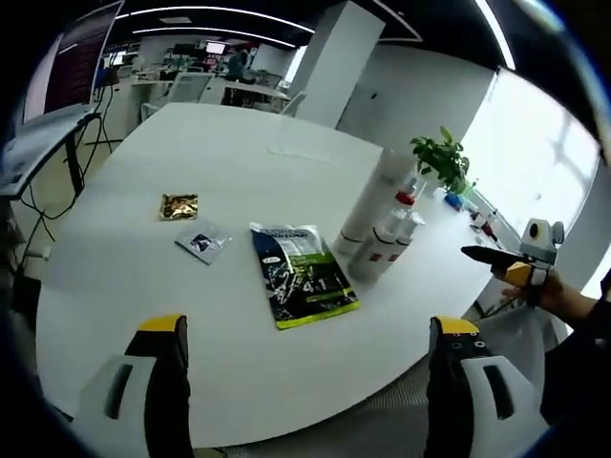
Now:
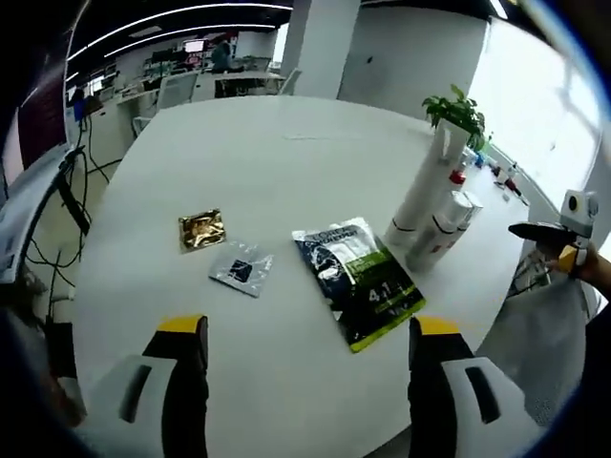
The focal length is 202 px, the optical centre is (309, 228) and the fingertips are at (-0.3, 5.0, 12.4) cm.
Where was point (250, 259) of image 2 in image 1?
[211, 235]
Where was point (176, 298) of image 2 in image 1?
[144, 252]
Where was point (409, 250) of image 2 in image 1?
[352, 258]
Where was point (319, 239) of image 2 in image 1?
[271, 233]
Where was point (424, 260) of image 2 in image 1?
[365, 267]
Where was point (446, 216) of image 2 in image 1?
[385, 227]
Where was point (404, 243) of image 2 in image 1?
[349, 252]
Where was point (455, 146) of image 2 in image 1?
[400, 167]
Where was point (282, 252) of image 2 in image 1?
[239, 236]
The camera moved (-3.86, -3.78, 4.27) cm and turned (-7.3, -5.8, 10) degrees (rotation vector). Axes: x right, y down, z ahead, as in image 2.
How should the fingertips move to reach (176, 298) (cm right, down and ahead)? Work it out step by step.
Match in image 1: (144, 252)
Lens distortion: significant, but it mostly cancels in the depth
Corrected for the turn = (144, 252) rotated by (7.3, 5.8, -10) degrees = (181, 250)
Parallax in y = 250 - 298 = -48 px
Pixels from centre = 250 - 228 = 22 px
Depth = (focal length · move down - pixels from centre · move ahead) / parallax = (202 · (-3.78) - 22 · 4.27) / (-48) = (-763.56 - 93.94) / (-48) = -857.5 / (-48) = 17.9 cm
Right of the camera ≈ -14.8 cm
Down from the camera ≈ 7.7 cm
From the fingertips = (right, down, depth) - fingertips = (-14.8, 7.7, 17.9) - (-0.3, 5.0, 12.4) = (-14.5, 2.7, 5.5) cm
If I closed now, would that point be between the fingertips? no
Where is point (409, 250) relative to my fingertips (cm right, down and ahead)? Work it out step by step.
Match in image 1: (352, 258)
Lens distortion: too large to triangulate
Depth ≈ 25.3 cm
Right of the camera ≈ 13.7 cm
Down from the camera ≈ 3.0 cm
From the fingertips = (right, down, depth) - fingertips = (13.7, 3.0, 25.3) - (-0.3, 5.0, 12.4) = (14.0, -2.0, 12.9) cm
If I closed now, would that point be between the fingertips? no
